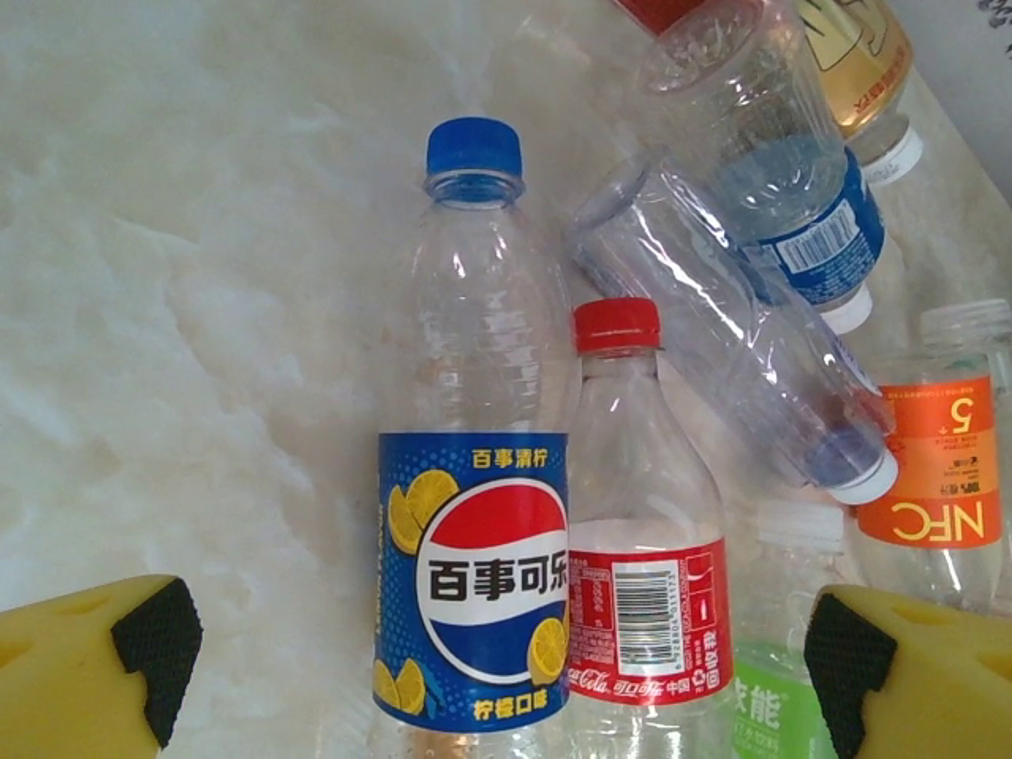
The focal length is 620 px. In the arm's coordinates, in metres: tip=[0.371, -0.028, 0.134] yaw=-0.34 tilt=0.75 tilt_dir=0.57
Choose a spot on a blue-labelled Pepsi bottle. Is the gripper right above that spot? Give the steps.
Blue-labelled Pepsi bottle: pixel (470, 577)
Going straight down, the gripper lands at: (311, 527)
Gap right in the picture ≈ 0.027 m
Gap up in the picture ≈ -0.008 m
Picture right, in the arm's axes = (cos(yaw), sin(yaw)) = (cos(-0.34), sin(-0.34)) = (0.943, -0.333)
Picture up, in the arm's axes = (-sin(yaw), cos(yaw)) = (0.333, 0.943)
Move = gap right * picture right + gap up * picture up = 0.027 * (0.943, -0.333) + (-0.008) * (0.333, 0.943) = (0.023, -0.017) m
New position = tip + move = (0.371, -0.028) + (0.023, -0.017) = (0.394, -0.045) m
Length of the move = sqrt(0.023^2 + (-0.017)^2) = 0.029 m
Lined up (within 0.02 m)? 0.029 >= 0.02, so no
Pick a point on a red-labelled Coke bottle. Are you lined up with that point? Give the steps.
Red-labelled Coke bottle: pixel (647, 609)
Going straight down, the gripper lands at: (311, 527)
Gap right in the picture ≈ 0.085 m
Gap up in the picture ≈ -0.022 m
Picture right, in the arm's axes = (cos(yaw), sin(yaw)) = (cos(-0.34), sin(-0.34)) = (0.943, -0.333)
Picture up, in the arm's axes = (-sin(yaw), cos(yaw)) = (0.333, 0.943)
Move = gap right * picture right + gap up * picture up = 0.085 * (0.943, -0.333) + (-0.022) * (0.333, 0.943) = (0.073, -0.049) m
New position = tip + move = (0.371, -0.028) + (0.073, -0.049) = (0.444, -0.077) m
Length of the move = sqrt(0.073^2 + (-0.049)^2) = 0.088 m
Lined up (within 0.02 m)? 0.088 >= 0.02, so no
